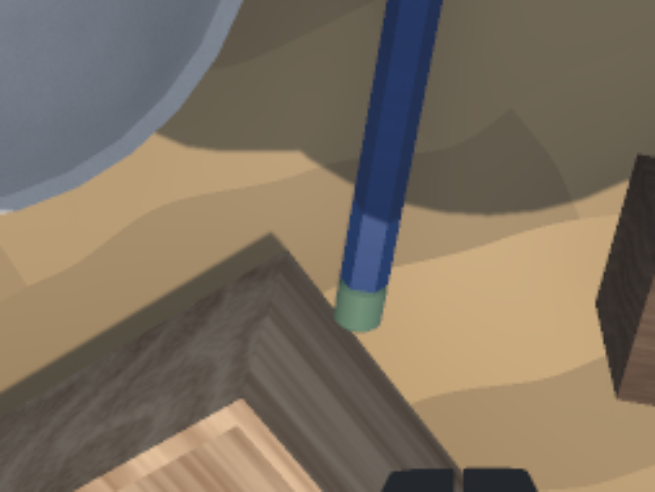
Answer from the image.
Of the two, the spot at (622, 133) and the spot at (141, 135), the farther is the spot at (622, 133).
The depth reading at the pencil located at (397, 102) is 212 mm.
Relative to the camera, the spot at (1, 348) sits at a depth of 260 mm.
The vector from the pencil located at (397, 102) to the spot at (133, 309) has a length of 81 mm.
